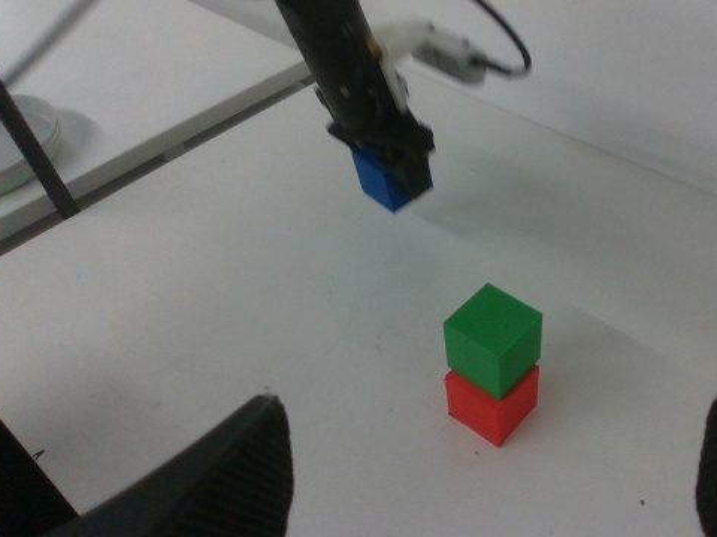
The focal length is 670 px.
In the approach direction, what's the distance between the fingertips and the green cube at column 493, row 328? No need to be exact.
31 cm.
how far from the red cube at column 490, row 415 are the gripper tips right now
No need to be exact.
38 cm.
